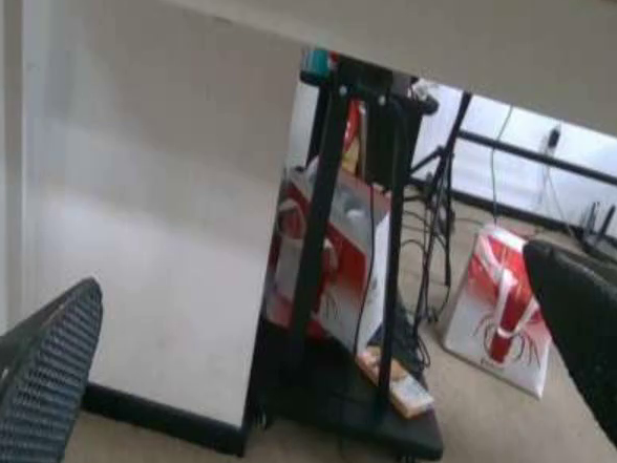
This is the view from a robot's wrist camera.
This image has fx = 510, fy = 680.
I want to know how far the spot at pixel <540, 85> is from the spot at pixel <310, 232>. Report lengths in millimeters. Answer in JSON.
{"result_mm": 767}
Can you tell how far the spot at pixel <564, 303> is from the camera in millimeters? Answer in JSON.
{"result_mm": 106}
If I'm looking through this camera, how far away is the spot at pixel <310, 232> in millimeters? Answer in JSON.
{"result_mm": 1003}
